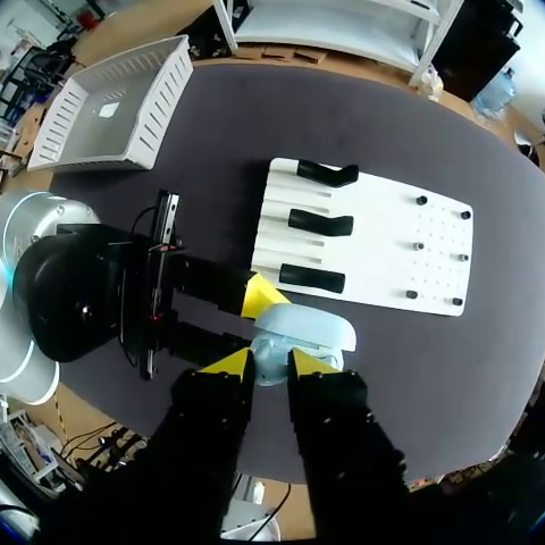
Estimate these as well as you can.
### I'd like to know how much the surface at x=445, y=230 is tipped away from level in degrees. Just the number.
0

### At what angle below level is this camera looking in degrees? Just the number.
84

